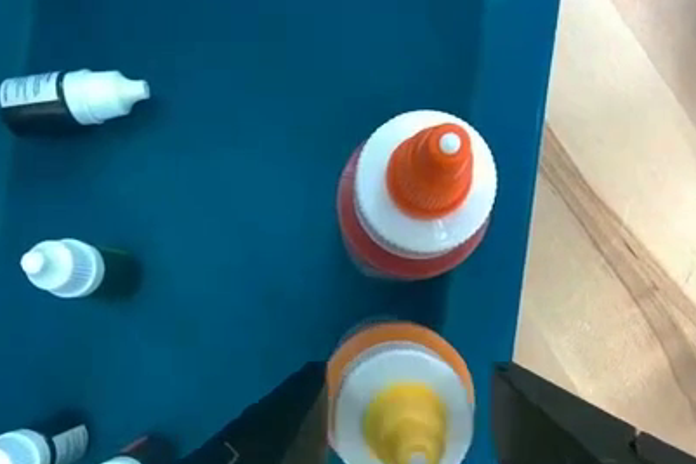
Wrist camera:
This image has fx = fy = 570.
L/R of the blue tray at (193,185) w.r.t. gripper ... left
three-part gripper move to the bottle at (417,183) ... 0.2 cm left; 3.9 cm up; 0.6 cm forward
tool tip to the blue tray along axis ... 11.0 cm
